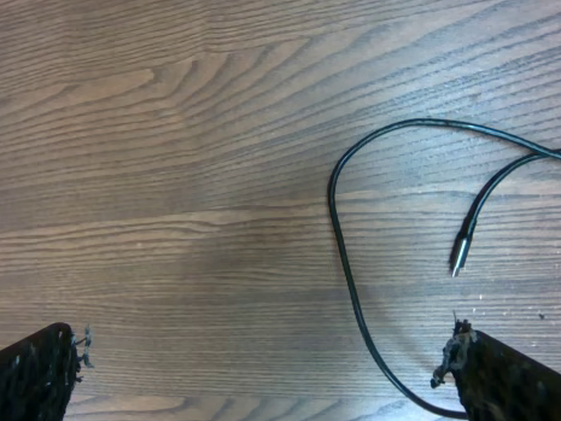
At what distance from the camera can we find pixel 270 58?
0.986ft

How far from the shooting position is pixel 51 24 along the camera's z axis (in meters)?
0.34

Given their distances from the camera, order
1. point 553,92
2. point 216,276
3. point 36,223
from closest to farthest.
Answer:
1. point 553,92
2. point 216,276
3. point 36,223

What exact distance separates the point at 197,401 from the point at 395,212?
233 millimetres

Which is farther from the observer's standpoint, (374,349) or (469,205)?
(374,349)

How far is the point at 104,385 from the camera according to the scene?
0.36 metres

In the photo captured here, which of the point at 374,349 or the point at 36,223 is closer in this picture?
the point at 374,349

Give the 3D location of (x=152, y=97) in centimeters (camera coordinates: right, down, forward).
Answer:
(-10.7, -9.4, 32.3)

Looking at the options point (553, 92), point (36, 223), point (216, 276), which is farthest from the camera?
point (36, 223)

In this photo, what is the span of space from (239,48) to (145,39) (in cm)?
8.2

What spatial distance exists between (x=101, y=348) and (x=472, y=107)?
0.37 m

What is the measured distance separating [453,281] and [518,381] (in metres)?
0.23

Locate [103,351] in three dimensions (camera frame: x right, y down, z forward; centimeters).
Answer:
(-16.3, 13.0, 35.5)

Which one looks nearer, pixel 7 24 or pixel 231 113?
pixel 231 113

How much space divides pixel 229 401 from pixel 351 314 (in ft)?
0.43

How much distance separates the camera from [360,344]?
1.009 ft

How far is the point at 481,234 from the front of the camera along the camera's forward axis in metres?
0.28

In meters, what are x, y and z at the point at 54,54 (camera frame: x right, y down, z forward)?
(-0.199, -0.137, 0.337)

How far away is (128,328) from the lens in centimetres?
34.7

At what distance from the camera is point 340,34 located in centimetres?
28.9

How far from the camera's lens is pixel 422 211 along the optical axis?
0.949 feet

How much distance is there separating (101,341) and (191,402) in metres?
0.10

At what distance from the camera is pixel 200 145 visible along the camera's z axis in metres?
0.32
